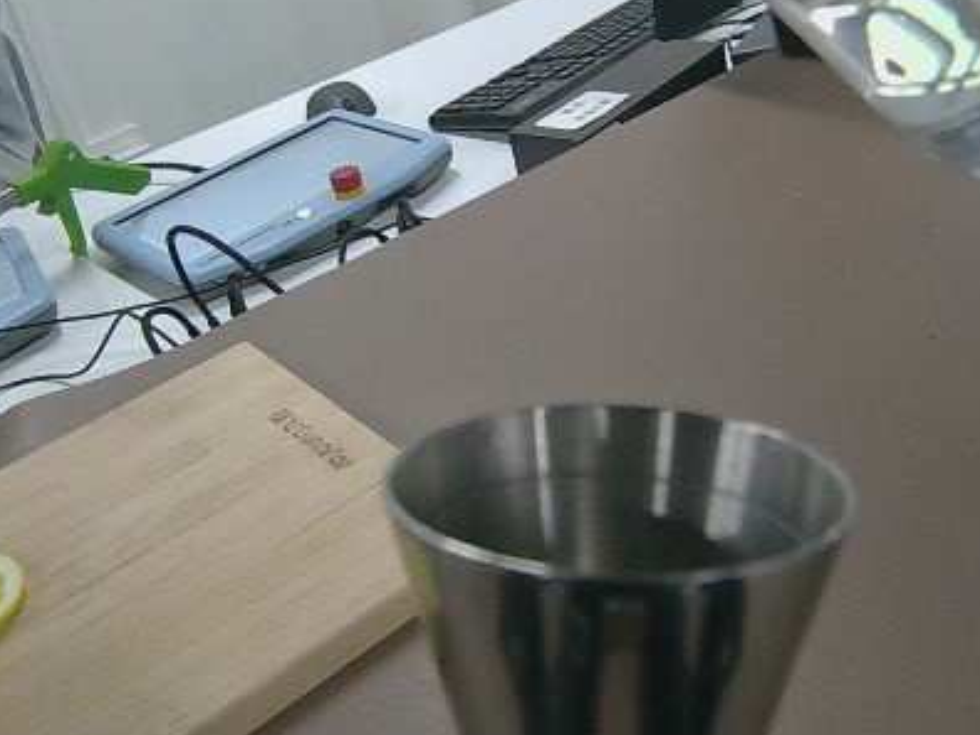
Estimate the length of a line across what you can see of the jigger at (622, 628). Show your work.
Actual size ≈ 3.6 cm
Opposite edges: (426, 628), (808, 628)
Size in pixels = 808 − 426 = 382 px
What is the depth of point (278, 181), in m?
1.105
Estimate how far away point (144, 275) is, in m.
1.037
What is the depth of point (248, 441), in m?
0.552
